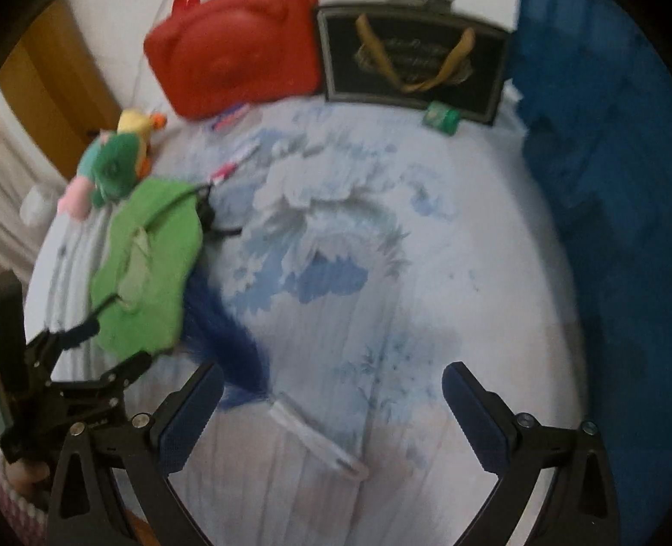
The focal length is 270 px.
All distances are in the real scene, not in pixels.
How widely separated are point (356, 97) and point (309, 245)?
26.4 cm

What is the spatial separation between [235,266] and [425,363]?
178mm

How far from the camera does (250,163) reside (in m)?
0.29

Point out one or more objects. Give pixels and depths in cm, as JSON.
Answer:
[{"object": "dark blue feather wand", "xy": [235, 349], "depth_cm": 19.2}, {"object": "white handle", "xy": [317, 443], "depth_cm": 15.6}]

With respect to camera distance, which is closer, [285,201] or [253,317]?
[253,317]

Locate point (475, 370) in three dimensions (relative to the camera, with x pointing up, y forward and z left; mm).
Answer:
(-69, 164, -102)

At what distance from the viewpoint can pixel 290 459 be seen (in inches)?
5.99

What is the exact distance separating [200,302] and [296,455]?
0.493 ft

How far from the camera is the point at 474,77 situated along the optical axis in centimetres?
24.9

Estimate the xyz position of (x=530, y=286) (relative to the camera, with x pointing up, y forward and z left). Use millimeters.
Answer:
(-9, 185, -168)

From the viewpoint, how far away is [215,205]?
26.9 centimetres

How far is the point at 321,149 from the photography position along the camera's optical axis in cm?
28.6

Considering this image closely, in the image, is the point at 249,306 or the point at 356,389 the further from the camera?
the point at 249,306

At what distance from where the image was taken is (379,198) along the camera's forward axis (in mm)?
243

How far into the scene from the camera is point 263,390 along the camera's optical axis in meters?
0.18

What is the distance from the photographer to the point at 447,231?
21.9 cm

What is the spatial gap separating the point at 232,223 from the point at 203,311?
0.10m
